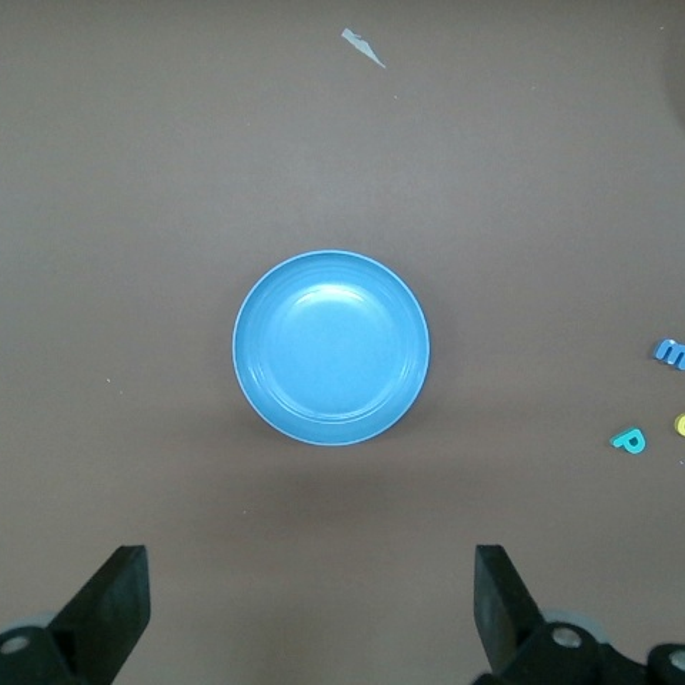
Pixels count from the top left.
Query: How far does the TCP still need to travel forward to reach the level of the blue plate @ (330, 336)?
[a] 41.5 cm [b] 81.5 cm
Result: a
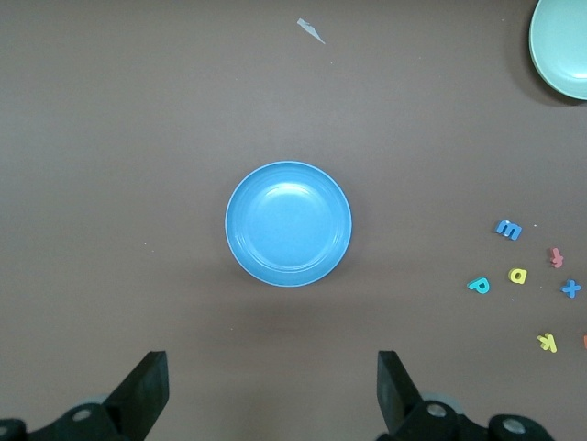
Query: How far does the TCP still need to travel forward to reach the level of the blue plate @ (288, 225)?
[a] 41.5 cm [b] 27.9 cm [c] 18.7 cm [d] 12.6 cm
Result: a
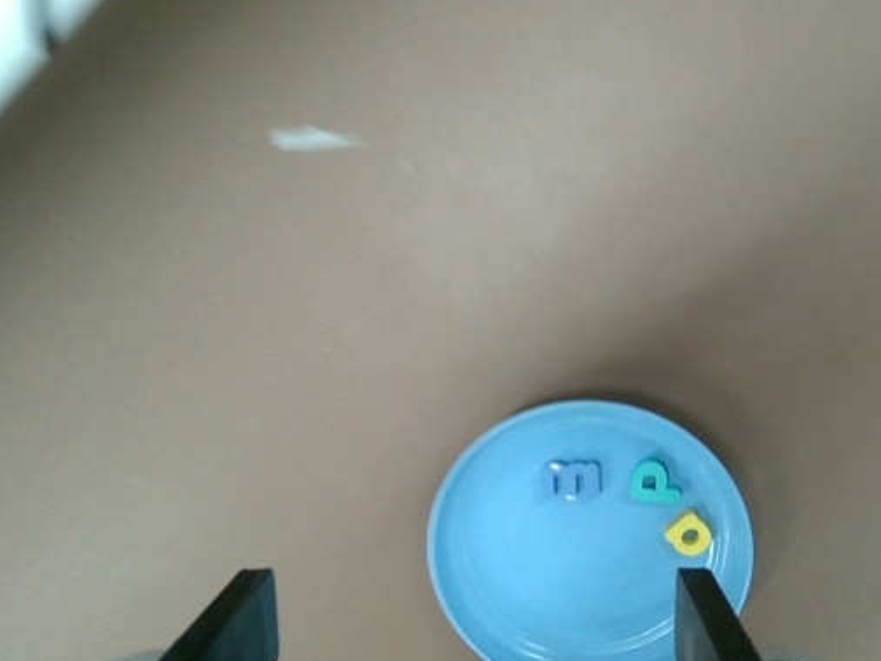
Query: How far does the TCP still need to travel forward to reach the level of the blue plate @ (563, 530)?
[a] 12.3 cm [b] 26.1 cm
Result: b
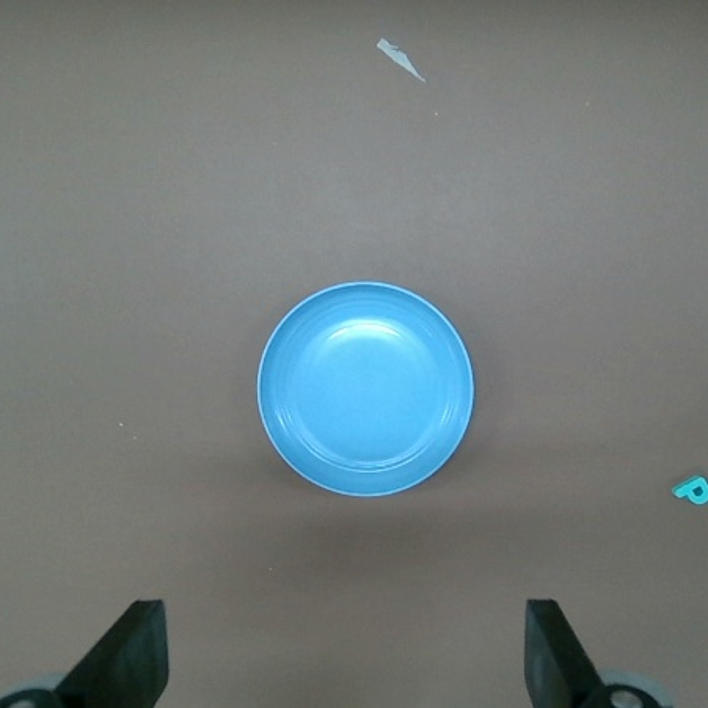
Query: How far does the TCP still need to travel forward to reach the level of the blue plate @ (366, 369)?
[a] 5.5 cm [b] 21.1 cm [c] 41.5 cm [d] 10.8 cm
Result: c
